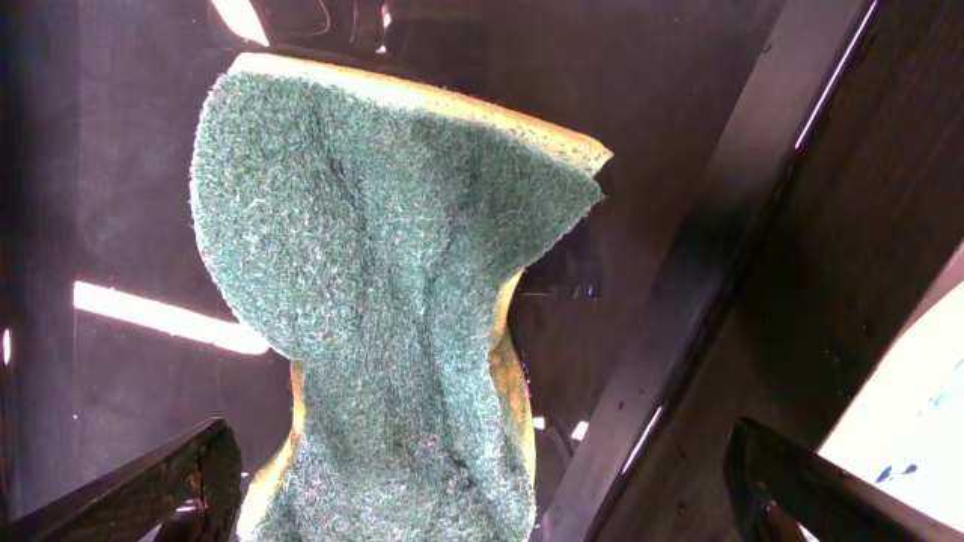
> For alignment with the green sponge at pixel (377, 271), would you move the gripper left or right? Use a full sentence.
In this image, the green sponge at pixel (377, 271) sits on the gripper's left.
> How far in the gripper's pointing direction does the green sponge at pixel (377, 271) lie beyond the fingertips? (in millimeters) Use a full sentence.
Looking down the gripper's axis, the fingertips are behind the green sponge at pixel (377, 271) by 6 mm.
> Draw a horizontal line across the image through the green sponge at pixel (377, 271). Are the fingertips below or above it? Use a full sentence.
In the image, the fingertips are below the green sponge at pixel (377, 271).
